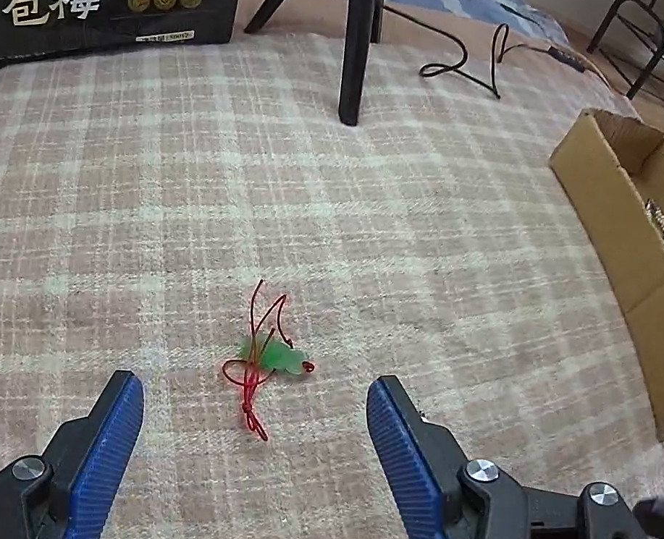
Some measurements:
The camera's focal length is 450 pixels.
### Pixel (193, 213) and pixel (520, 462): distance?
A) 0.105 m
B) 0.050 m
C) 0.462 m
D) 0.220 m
D

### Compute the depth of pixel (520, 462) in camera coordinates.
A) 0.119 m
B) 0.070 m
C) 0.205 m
C

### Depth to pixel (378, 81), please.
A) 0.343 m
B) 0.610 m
A

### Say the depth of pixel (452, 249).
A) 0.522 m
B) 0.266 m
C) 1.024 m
B

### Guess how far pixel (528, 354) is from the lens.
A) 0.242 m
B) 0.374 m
A

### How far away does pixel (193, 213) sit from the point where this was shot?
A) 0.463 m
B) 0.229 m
B

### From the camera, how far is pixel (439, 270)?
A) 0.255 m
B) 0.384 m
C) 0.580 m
A

